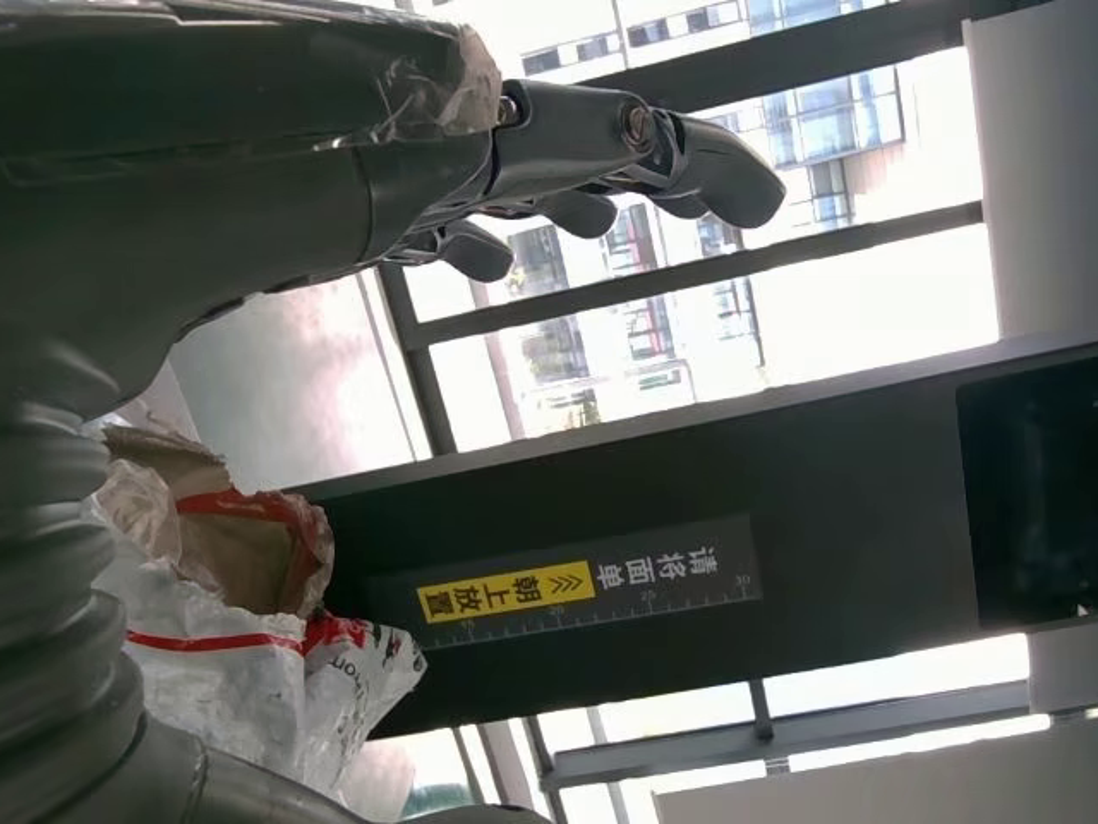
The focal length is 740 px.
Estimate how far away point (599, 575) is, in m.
0.330
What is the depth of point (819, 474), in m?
0.309
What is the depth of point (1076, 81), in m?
1.874
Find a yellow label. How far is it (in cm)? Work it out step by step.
Location: (551, 584)
Edges: (422, 606), (592, 578)
Apparent size = sqrt((592 - 422)**2 + (606 - 578)**2) = 172 px
Real size ~ 8.0 cm
Distance = focal length * real size / apparent size = 740 * 8.0 / 172 = 34.4 cm
